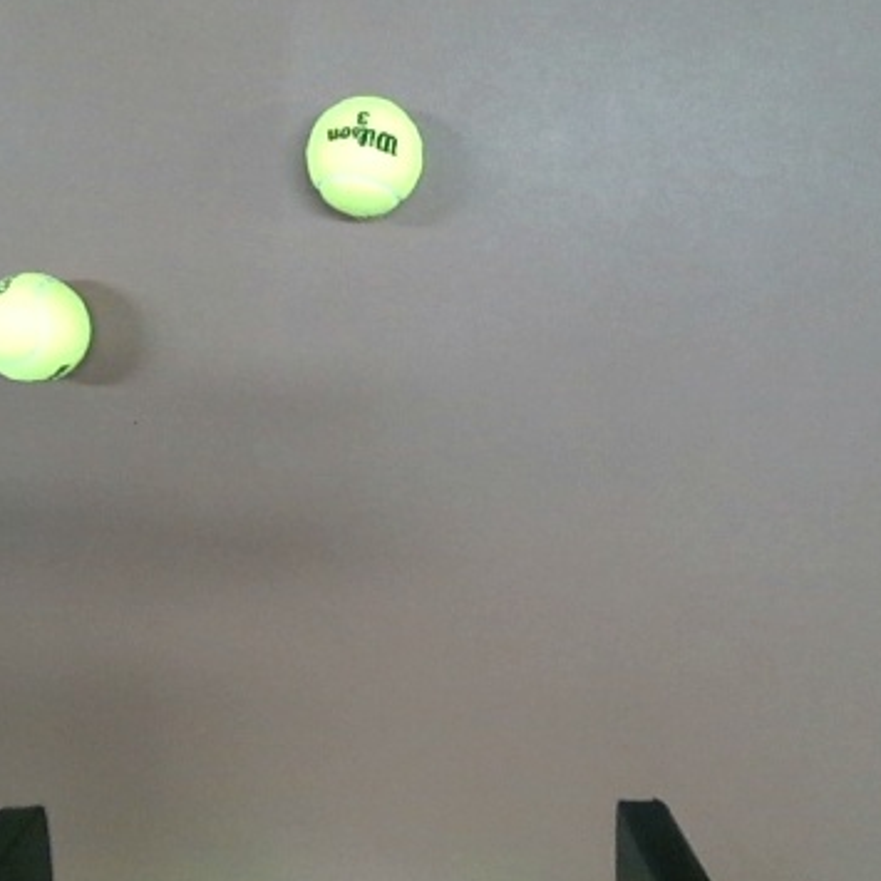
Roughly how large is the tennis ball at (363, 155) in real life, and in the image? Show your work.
Actual size ≈ 6.6 cm
Edge pixels: (363, 98), (363, 217)
Apparent size = 217 − 98 = 119 px
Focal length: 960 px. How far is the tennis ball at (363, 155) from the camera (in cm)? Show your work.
Distance from the camera = focal length × actual size ÷ apparent size = 960 × 6.6 ÷ 119 = 53.2 cm
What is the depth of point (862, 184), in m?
0.594
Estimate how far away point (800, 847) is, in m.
0.704
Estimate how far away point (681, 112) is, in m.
0.588
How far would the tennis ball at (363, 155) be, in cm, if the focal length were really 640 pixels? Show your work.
Distance from the camera = focal length × actual size ÷ apparent size = 640 × 6.6 ÷ 119 = 35.5 cm
